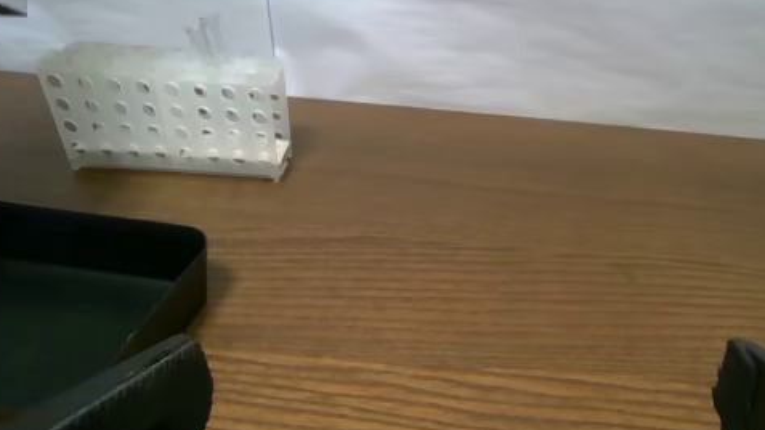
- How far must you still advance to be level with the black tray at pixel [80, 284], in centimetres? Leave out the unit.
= 19.4
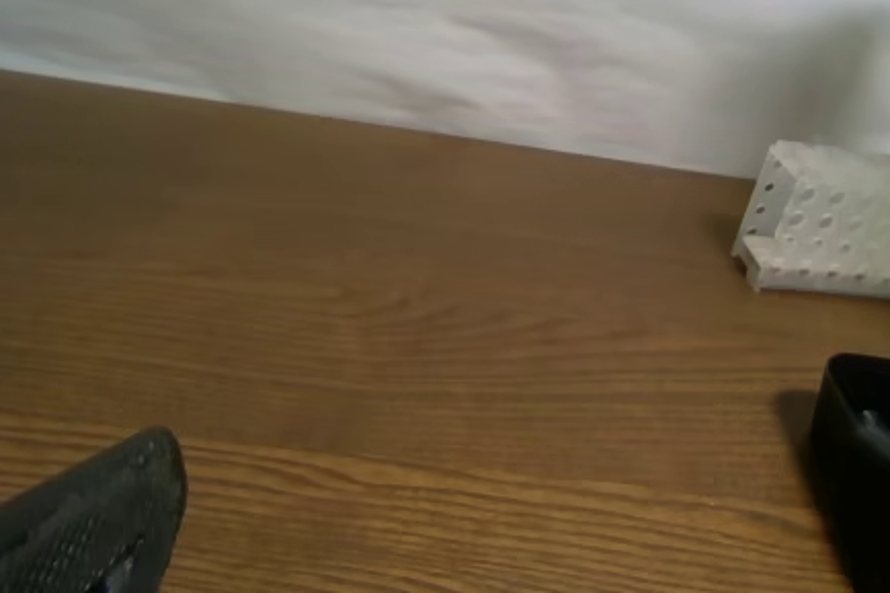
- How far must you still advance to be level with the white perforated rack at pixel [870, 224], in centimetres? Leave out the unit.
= 35.5
